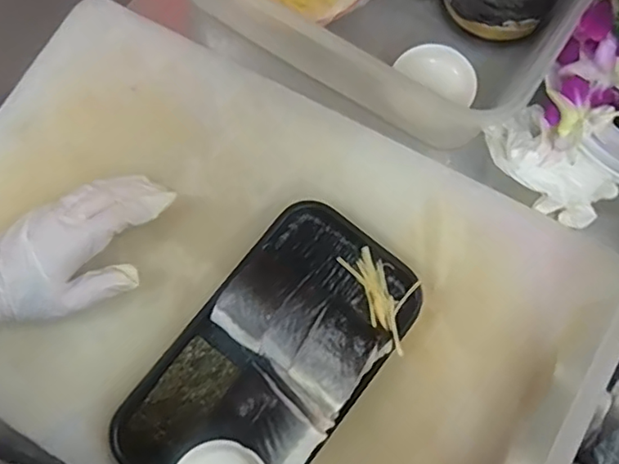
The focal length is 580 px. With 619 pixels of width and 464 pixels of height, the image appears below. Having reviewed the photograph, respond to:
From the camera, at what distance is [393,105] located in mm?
491

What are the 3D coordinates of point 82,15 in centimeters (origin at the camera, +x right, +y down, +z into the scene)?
(-21.5, -20.6, 53.5)

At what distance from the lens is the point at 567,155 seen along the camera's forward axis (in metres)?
0.45

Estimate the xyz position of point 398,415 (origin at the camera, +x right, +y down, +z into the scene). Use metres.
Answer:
(0.067, 0.136, 0.451)

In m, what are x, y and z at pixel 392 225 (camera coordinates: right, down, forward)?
(0.070, -0.006, 0.490)

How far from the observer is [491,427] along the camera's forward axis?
0.44 m

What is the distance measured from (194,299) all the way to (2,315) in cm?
14.0

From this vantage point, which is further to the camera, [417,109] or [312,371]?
[417,109]

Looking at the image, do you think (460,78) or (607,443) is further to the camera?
(460,78)

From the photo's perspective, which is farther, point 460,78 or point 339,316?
point 460,78

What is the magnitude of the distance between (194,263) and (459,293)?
0.22 m

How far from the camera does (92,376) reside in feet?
1.54

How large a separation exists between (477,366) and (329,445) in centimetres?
12.7

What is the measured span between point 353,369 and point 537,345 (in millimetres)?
145

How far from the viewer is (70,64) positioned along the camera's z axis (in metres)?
0.52

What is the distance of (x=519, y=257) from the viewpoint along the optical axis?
0.47 meters

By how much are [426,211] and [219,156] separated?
7.31 inches

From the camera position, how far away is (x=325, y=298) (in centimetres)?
45.0

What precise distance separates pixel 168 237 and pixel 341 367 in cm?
17.9

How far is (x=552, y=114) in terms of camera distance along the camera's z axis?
17.74 inches

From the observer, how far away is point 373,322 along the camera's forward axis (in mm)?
444
